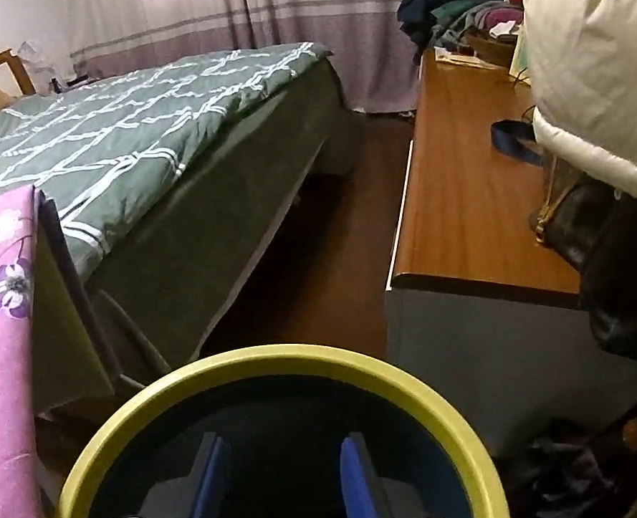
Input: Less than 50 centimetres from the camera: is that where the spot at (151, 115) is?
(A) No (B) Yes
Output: (A) No
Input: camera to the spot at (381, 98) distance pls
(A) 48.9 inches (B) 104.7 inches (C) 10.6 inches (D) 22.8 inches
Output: (B) 104.7 inches
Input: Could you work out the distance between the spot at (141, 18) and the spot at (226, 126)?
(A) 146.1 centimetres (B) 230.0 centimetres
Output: (B) 230.0 centimetres
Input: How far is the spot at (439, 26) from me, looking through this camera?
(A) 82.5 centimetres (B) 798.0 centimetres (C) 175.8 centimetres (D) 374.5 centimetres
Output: (C) 175.8 centimetres
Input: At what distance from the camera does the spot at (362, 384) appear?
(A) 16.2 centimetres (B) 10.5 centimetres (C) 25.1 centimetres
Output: (C) 25.1 centimetres
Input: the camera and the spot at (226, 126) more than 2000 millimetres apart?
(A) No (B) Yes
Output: (A) No
